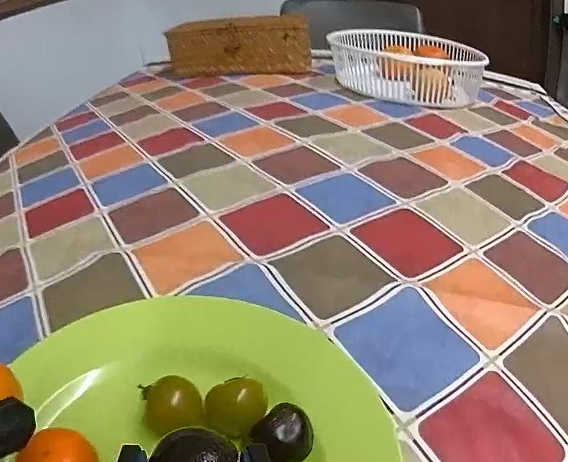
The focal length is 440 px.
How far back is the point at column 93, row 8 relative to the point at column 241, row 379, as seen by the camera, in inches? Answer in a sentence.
The point at column 93, row 8 is more remote from the camera than the point at column 241, row 379 by 48.8 inches.
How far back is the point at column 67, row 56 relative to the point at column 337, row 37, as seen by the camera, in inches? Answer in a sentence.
The point at column 67, row 56 is more remote from the camera than the point at column 337, row 37 by 24.2 inches.
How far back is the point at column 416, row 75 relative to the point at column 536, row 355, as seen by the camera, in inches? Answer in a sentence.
The point at column 416, row 75 is more remote from the camera than the point at column 536, row 355 by 14.1 inches.
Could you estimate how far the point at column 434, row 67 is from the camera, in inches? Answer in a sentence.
Looking through the camera, the point at column 434, row 67 is about 22.9 inches away.
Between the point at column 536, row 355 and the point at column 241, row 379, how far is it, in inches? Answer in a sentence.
The vector from the point at column 241, row 379 to the point at column 536, row 355 has a length of 7.3 inches.
